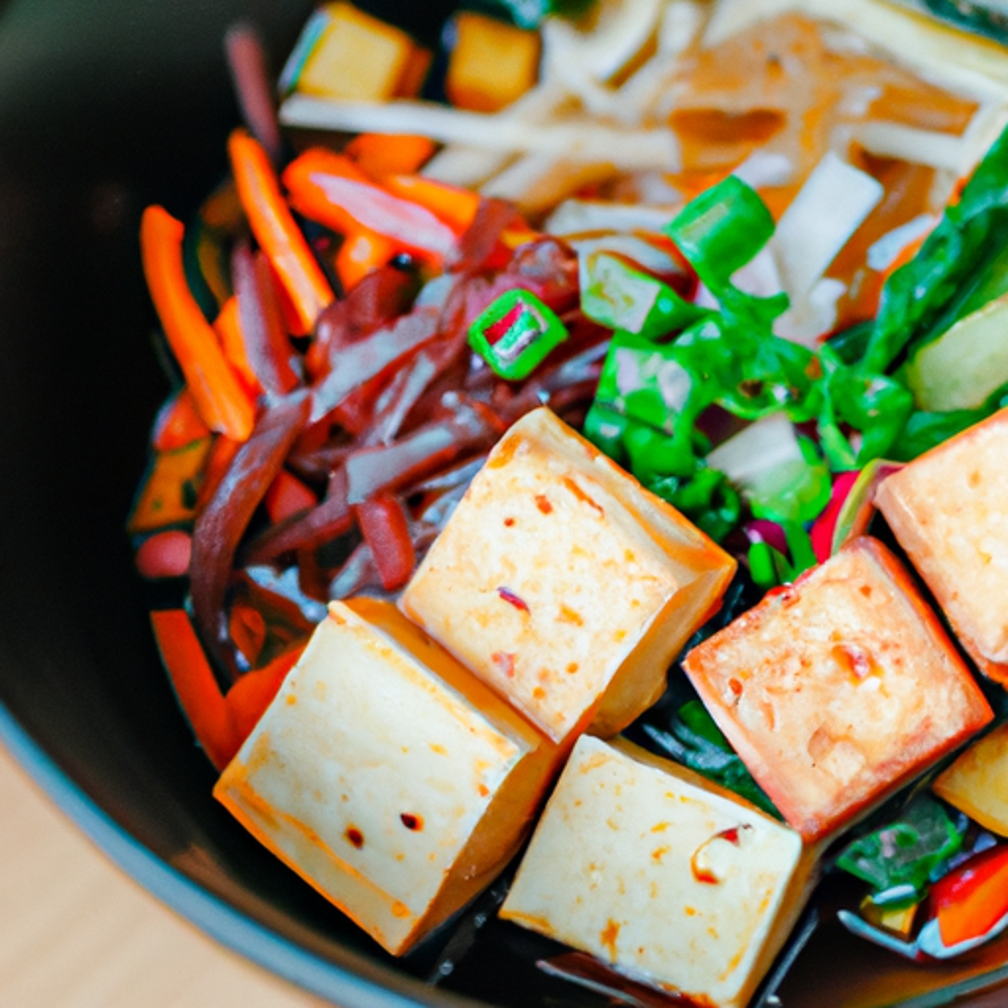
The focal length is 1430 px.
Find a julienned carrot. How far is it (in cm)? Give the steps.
Pixel: (191, 329)
Opposite edges: (144, 211), (237, 440)
Size in pixels = sqrt((237 - 144)^2 + (440 - 211)^2) = 247 px
Real size ≈ 2.5 cm
Depth = focal length * real size / size in pixels = 1430 * 2.5 / 247 = 14.5 cm
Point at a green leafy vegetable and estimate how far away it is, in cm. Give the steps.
Pixel: (904, 851)
Opposite edges: (865, 881), (963, 818)
Size in pixels = sqrt((963 - 865)^2 + (881 - 818)^2) = 117 px
Real size ≈ 1.1 cm
Depth = focal length * real size / size in pixels = 1430 * 1.1 / 117 = 13.4 cm
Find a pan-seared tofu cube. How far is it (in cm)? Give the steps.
Pixel: (388, 774)
Opposite edges: (314, 636), (459, 904)
Size in pixels = sqrt((459 - 314)^2 + (904 - 636)^2) = 305 px
Real size ≈ 2.8 cm
Depth = focal length * real size / size in pixels = 1430 * 2.8 / 305 = 13.1 cm
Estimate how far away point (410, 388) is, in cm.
14.7
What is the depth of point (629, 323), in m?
0.146
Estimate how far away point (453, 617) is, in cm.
13.5
